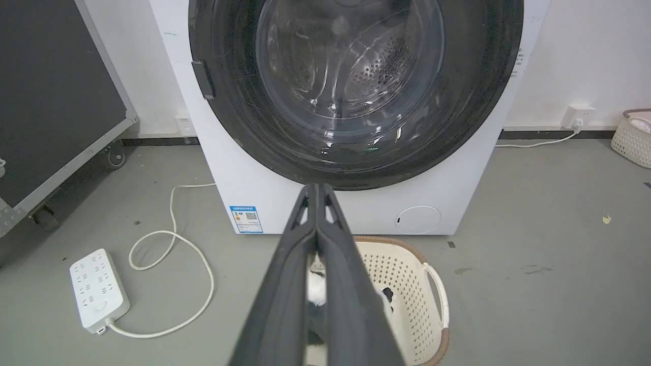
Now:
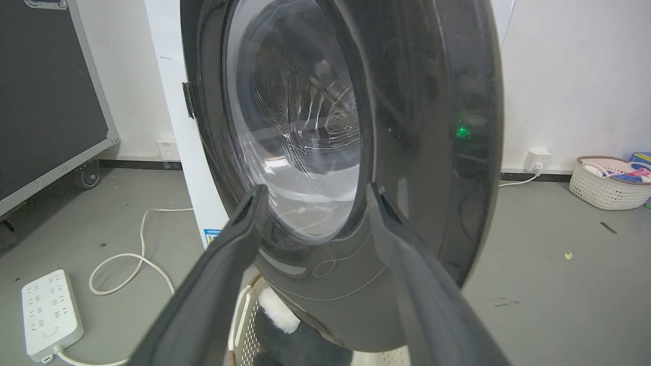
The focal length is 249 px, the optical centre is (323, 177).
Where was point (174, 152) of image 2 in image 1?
[191, 127]
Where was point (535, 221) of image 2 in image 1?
[572, 184]
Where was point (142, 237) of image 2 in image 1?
[172, 214]
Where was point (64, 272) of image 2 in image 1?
[105, 251]
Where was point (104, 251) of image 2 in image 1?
[138, 229]
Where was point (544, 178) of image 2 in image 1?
[583, 135]
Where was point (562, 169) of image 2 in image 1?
[605, 125]
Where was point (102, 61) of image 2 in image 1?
[109, 38]
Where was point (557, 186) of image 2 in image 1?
[598, 144]
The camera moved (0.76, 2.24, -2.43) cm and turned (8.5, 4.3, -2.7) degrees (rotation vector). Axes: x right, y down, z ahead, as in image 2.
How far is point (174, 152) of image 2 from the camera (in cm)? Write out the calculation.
Same point in image 1: (191, 127)
Lens distortion: small
Corrected for the turn = (191, 127) rotated by (-8.5, -4.3, 2.7) degrees = (171, 157)
Shift in y = 157 - 152 = 5 px, too small to triangulate
Depth by eye ≈ 111.9 cm
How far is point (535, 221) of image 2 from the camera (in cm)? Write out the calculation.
Same point in image 1: (572, 184)
Lens distortion: too large to triangulate
Depth by eye ≈ 91.2 cm
